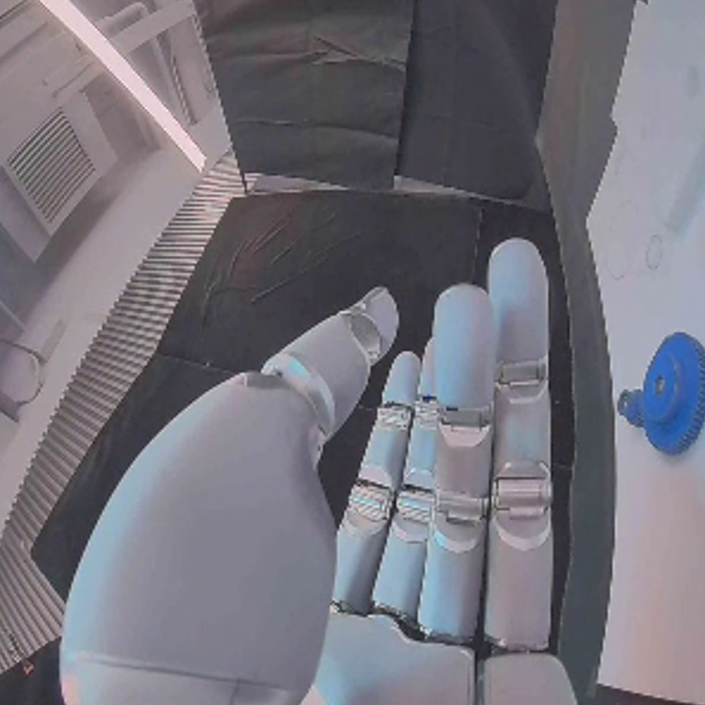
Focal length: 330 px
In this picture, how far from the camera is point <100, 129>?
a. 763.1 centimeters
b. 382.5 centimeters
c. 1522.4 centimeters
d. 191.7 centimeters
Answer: d
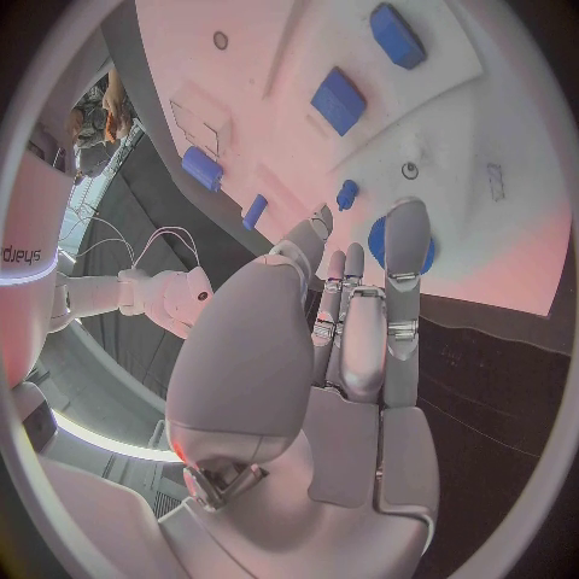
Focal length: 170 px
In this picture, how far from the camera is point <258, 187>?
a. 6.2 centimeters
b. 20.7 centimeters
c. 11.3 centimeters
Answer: b
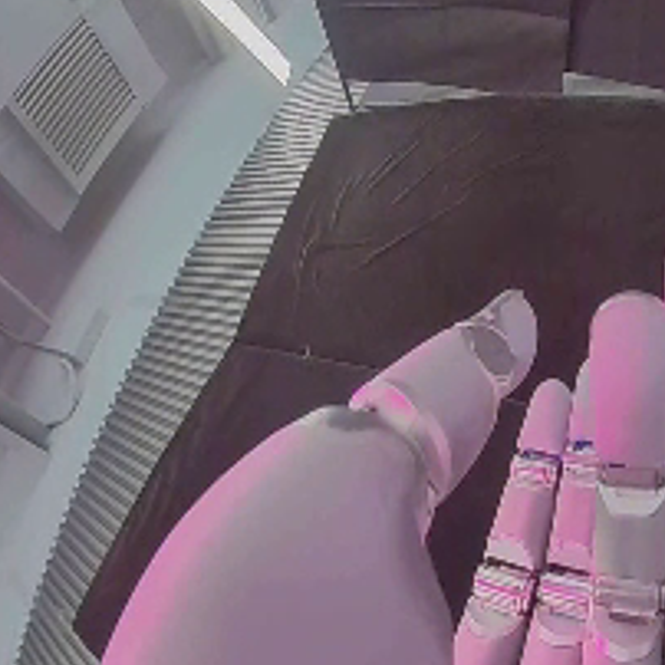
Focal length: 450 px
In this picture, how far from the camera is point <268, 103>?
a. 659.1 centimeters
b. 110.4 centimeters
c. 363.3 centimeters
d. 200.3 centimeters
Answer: d
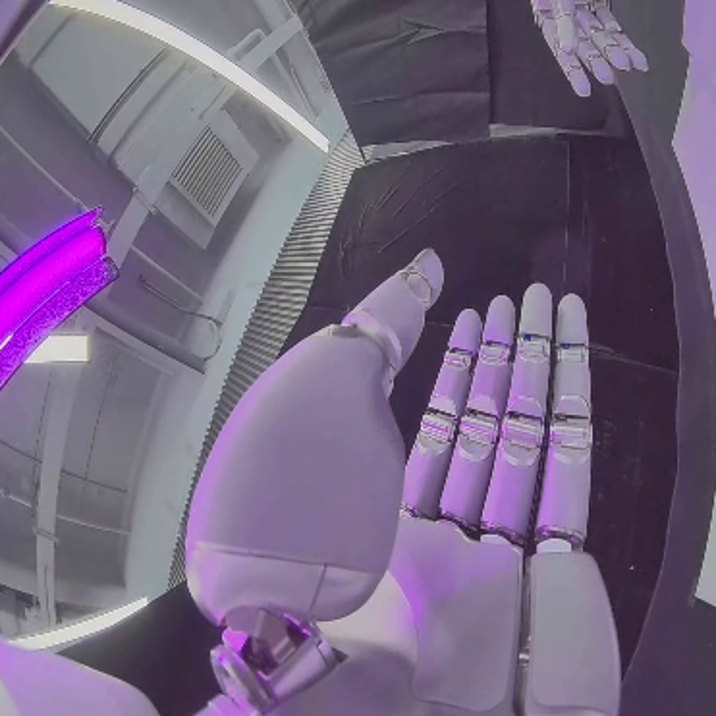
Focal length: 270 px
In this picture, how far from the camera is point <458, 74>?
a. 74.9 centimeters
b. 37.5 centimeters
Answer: a
